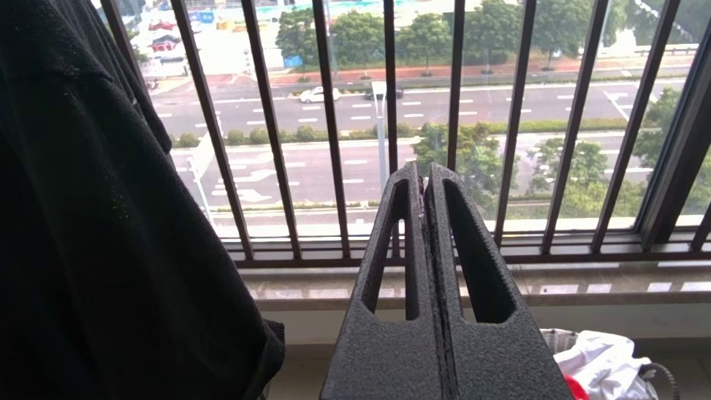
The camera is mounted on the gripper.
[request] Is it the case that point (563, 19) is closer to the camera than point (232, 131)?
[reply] yes
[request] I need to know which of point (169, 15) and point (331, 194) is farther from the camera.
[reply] Point (331, 194), I'd say.
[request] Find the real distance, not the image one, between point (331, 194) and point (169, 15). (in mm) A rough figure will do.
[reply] Around 499 millimeters, point to point.
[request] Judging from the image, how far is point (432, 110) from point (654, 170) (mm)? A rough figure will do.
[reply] Roughly 560 millimeters in a straight line.
